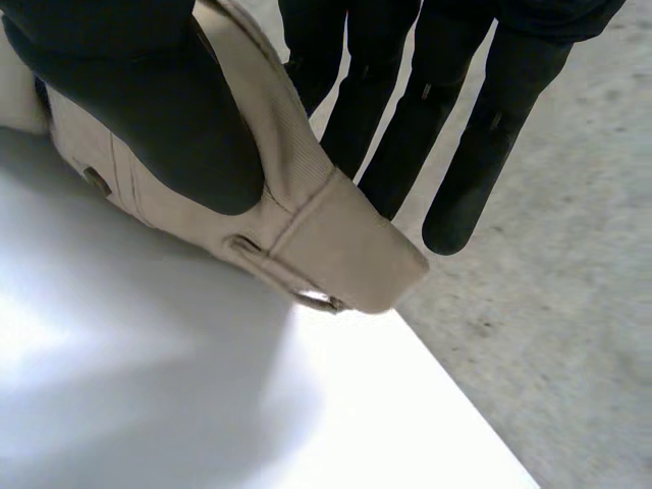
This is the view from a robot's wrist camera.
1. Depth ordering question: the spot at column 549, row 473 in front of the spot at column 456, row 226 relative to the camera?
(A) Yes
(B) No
(B) No
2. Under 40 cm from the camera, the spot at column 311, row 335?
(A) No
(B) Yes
(B) Yes
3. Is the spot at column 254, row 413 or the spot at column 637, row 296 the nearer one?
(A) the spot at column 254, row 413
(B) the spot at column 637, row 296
(A) the spot at column 254, row 413
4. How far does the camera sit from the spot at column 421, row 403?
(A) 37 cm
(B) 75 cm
(A) 37 cm
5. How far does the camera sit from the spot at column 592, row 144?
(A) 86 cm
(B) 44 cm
(B) 44 cm
